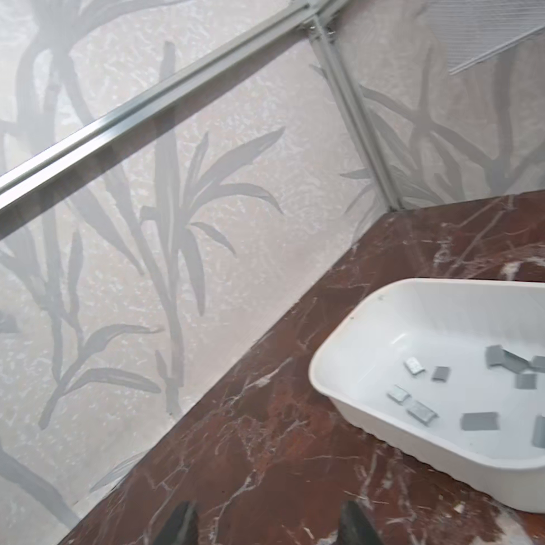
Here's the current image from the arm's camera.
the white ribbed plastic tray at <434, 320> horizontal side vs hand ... Right
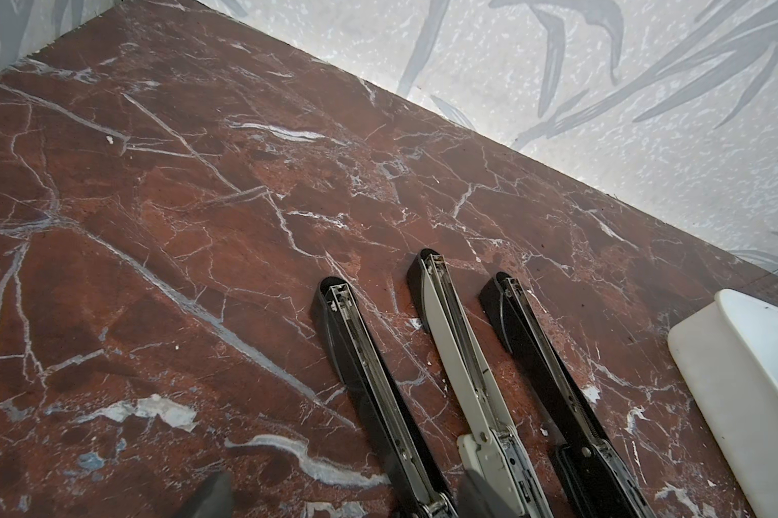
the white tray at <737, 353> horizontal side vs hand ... Right
